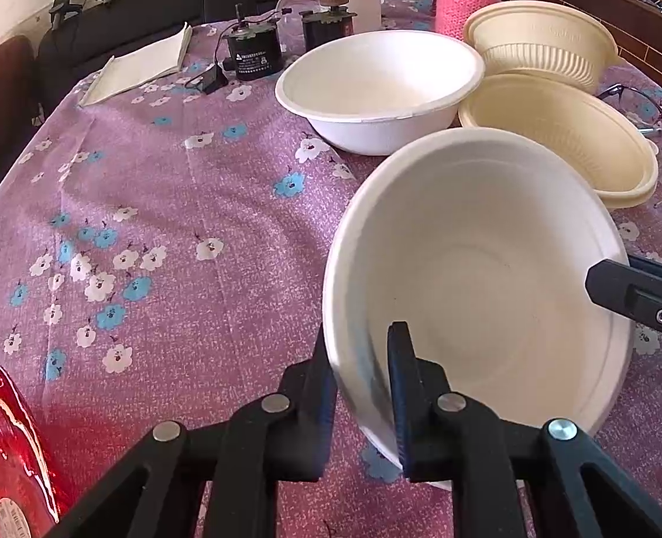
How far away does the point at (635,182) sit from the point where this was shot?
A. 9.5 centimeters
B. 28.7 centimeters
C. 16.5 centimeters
C
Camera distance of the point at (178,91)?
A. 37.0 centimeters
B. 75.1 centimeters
A
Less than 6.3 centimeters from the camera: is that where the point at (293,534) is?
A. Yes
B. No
B
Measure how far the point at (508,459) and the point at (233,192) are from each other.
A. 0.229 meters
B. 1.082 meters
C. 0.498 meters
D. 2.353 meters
A
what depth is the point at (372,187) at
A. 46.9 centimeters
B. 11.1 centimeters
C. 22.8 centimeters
B
